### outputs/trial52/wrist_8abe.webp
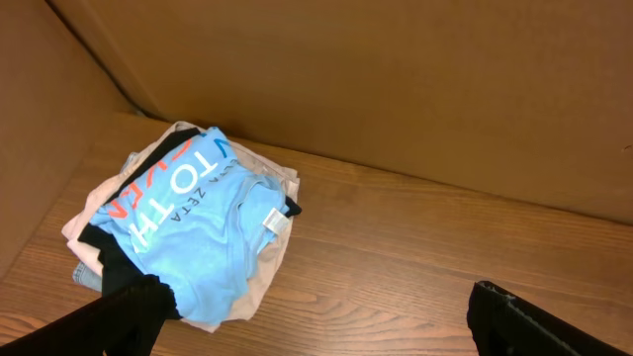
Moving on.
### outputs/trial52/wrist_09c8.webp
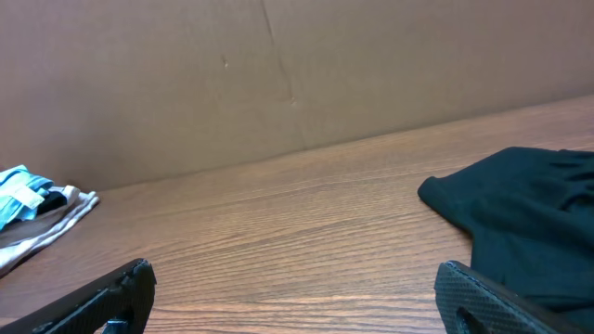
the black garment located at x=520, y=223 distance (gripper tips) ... 12 in
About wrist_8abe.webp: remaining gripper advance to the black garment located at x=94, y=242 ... 10 in
